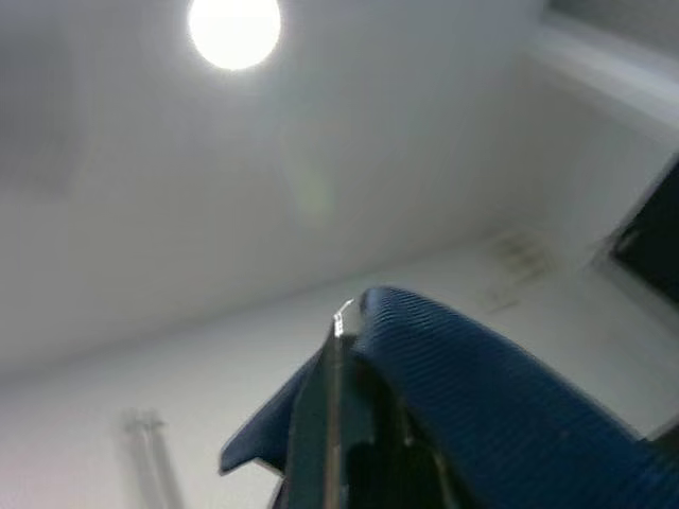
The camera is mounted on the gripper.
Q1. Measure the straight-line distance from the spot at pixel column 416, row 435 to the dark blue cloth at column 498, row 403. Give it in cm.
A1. 2 cm

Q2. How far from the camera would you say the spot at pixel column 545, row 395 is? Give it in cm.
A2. 9 cm

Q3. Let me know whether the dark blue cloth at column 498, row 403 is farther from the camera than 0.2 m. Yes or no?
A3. no

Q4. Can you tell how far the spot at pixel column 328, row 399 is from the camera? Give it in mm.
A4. 75 mm

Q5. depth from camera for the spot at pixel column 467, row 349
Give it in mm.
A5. 95 mm

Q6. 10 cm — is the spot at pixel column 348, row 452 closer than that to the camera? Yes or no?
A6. yes

